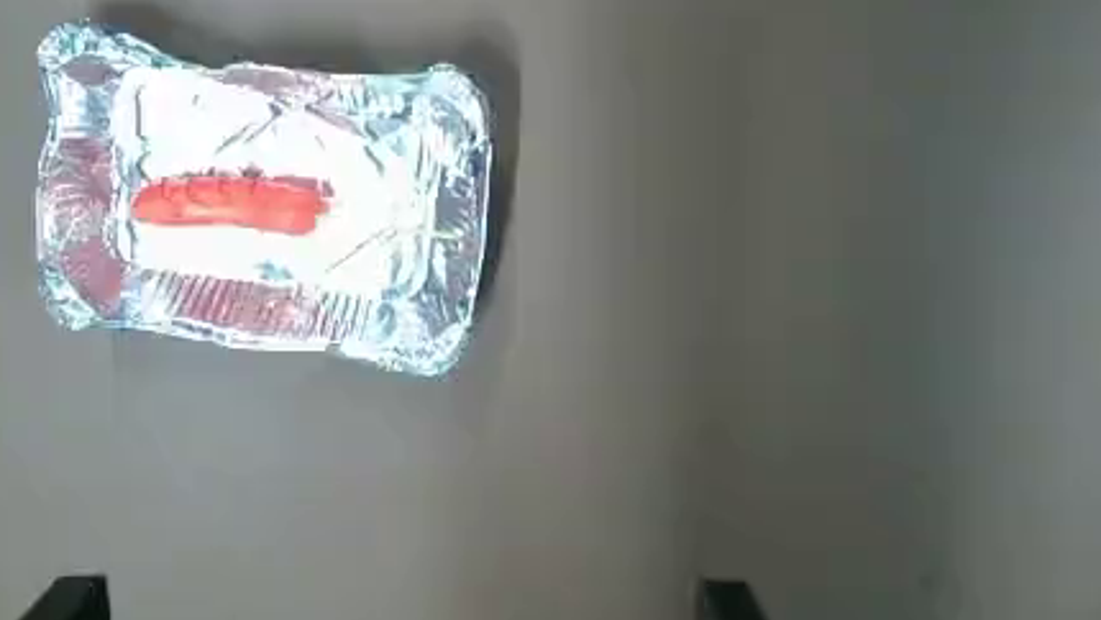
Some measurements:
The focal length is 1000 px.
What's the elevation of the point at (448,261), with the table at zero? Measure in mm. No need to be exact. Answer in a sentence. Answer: It's 25 millimeters up.
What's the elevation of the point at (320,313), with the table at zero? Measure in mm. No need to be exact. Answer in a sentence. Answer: Its height is 24 millimeters.
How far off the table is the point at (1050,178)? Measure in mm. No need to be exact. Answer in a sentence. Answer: Its height is 0 millimeters.
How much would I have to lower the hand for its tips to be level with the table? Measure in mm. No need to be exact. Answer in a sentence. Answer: I'd estimate 389 millimeters.
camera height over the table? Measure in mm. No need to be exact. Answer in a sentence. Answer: It's 529 millimeters up.
